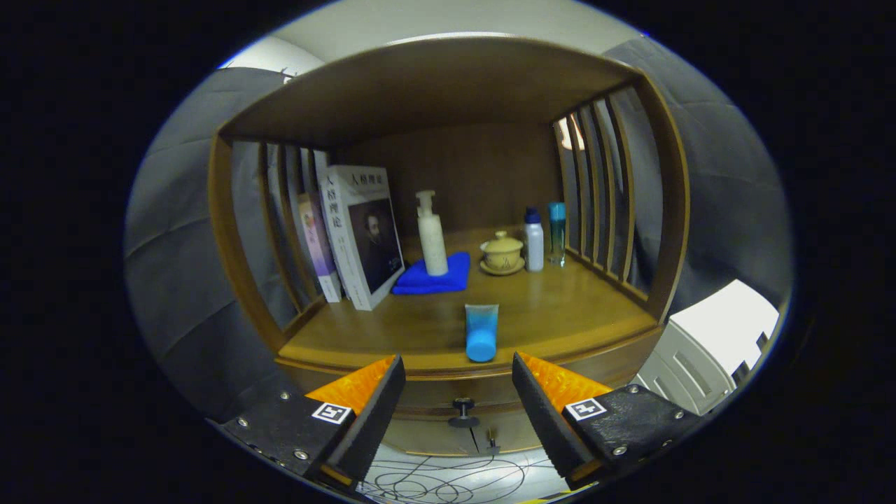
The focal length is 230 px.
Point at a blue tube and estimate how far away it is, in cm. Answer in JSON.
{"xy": [481, 332], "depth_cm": 22.4}
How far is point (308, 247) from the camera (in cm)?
34.6
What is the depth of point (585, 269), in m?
0.386
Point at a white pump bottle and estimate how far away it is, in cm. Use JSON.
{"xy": [432, 235], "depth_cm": 40.8}
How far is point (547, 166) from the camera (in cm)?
44.5
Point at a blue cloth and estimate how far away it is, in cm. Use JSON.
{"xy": [458, 274], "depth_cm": 40.4}
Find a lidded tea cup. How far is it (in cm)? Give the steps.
Pixel: (501, 253)
Edges: (481, 253), (521, 253)
Apparent size = 521 - 481 = 40 px
True size ≈ 7.2 cm
Distance = focal length * true size / apparent size = 230 * 7.2 / 40 = 41.4 cm
